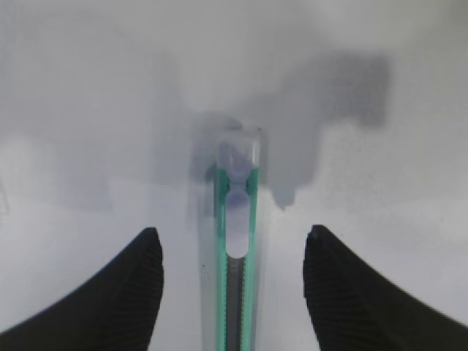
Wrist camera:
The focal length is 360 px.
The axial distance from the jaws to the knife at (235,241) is 1.1 centimeters.
